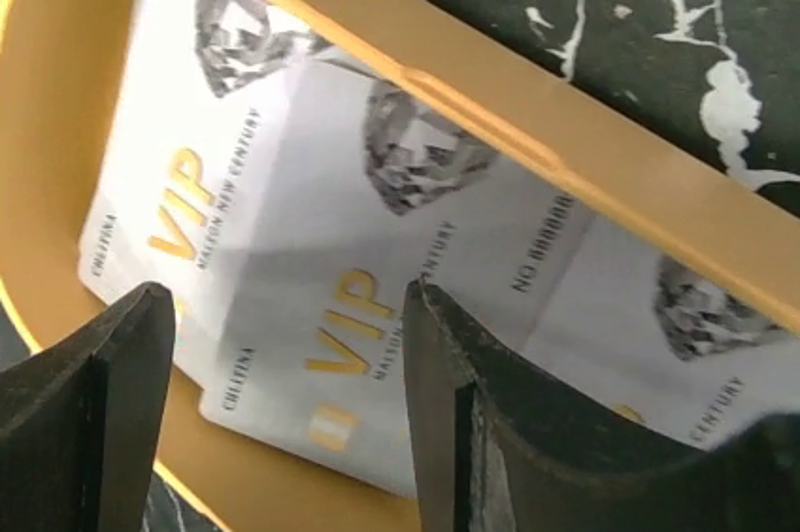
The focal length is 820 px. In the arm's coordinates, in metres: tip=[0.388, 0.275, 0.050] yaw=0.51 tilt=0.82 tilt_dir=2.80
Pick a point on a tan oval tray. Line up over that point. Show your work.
Tan oval tray: at (327, 531)
Going straight down, the gripper lands at: (312, 285)
Offset right in the picture ≈ 0.006 m
Offset up in the picture ≈ -0.051 m
Picture right, in the arm's axes = (cos(yaw), sin(yaw)) = (cos(0.51), sin(0.51)) = (0.873, 0.488)
Picture up, in the arm's axes = (-sin(yaw), cos(yaw)) = (-0.488, 0.873)
Move = offset right · picture right + offset up · picture up = 0.006 · (0.873, 0.488) + (-0.051) · (-0.488, 0.873) = (0.030, -0.042) m
Goal = tip + move = (0.388, 0.275) + (0.030, -0.042) = (0.418, 0.233) m
Length of the move = √(0.030² + (-0.042)²) = 0.052 m
Lined up before the move (within 0.02 m)? 0.052 ≥ 0.02, so no
